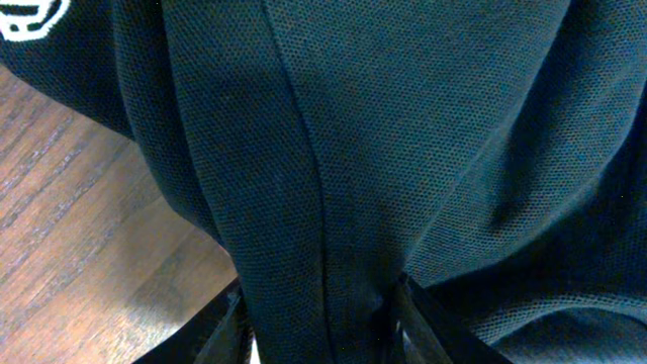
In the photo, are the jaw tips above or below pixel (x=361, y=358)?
above
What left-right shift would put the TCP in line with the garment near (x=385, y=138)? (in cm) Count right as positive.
1.5
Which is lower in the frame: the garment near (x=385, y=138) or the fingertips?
the fingertips
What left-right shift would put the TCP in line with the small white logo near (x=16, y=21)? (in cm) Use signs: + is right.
-6.8
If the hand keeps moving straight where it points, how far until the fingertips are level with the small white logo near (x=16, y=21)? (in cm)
0.9
